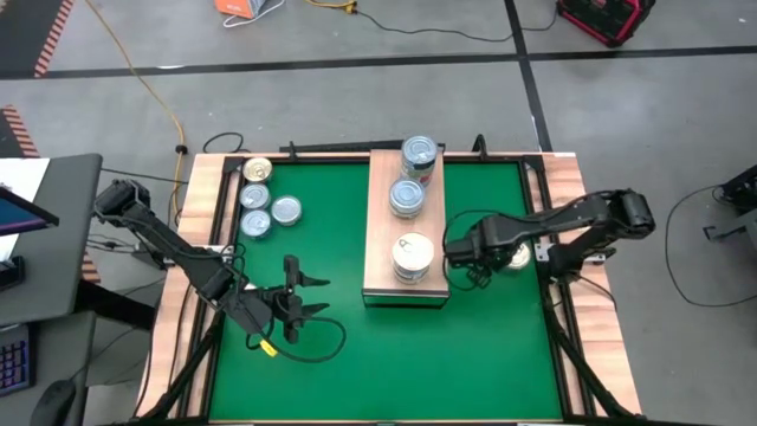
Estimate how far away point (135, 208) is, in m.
0.681
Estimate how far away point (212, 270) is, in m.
0.709
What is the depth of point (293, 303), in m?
0.714
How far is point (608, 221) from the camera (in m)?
0.656
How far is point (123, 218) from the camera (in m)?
0.673
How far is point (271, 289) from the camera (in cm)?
76.5
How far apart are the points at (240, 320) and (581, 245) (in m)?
0.715
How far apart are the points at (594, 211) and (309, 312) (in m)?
0.583
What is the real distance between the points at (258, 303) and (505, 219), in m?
0.483
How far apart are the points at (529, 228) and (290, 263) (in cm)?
46.7
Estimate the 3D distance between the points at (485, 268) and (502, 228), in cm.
19.8
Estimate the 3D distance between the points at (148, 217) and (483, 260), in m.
0.637
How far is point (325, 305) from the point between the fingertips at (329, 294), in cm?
2.6
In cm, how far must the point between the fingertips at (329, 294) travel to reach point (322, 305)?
2.9
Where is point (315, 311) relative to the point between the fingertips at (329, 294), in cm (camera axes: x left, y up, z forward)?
2.7, -3.3, -2.4
